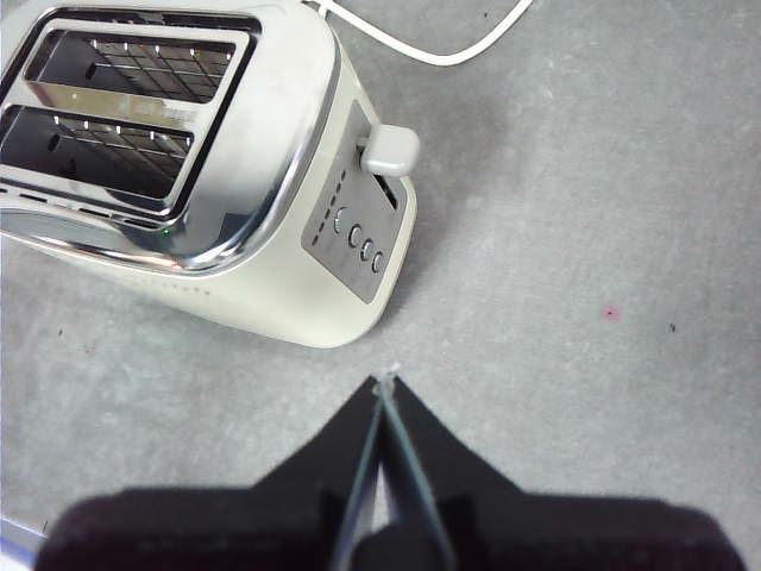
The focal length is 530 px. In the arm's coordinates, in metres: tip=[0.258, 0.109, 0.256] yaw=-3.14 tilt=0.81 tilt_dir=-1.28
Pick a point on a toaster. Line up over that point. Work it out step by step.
Toaster: pixel (131, 113)
Where the gripper would land: (498, 477)
Error right in the picture ≈ -0.159 m
Error up in the picture ≈ 0.168 m
Picture right, in the arm's axes = (cos(yaw), sin(yaw)) = (cos(-3.14), sin(-3.14)) = (-1.000, -0.002)
Picture up, in the arm's axes = (-sin(yaw), cos(yaw)) = (0.002, -1.000)
Move = error right · picture right + error up · picture up = -0.159 · (-1.000, -0.002) + 0.168 · (0.002, -1.000) = (0.159, -0.168) m
Goal = tip + move = (0.258, 0.109) + (0.159, -0.168) = (0.417, -0.059) m
Distance to move = √(0.159² + (-0.168)²) = 0.231 m
Lined up to begin with (within 0.02 m)? 0.231 ≥ 0.02, so no
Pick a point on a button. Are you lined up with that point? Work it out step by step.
Button: pixel (368, 250)
Where the gripper would land: (498, 477)
Error right in the picture ≈ -0.062 m
Error up in the picture ≈ 0.126 m
Picture right, in the arm's axes = (cos(yaw), sin(yaw)) = (cos(-3.14), sin(-3.14)) = (-1.000, -0.002)
Picture up, in the arm's axes = (-sin(yaw), cos(yaw)) = (0.002, -1.000)
Move = error right · picture right + error up · picture up = -0.062 · (-1.000, -0.002) + 0.126 · (0.002, -1.000) = (0.062, -0.126) m
Goal = tip + move = (0.258, 0.109) + (0.062, -0.126) = (0.320, -0.017) m
Distance to move = √(0.062² + (-0.126)²) = 0.140 m
Lined up (within 0.02 m)? 0.140 ≥ 0.02, so no
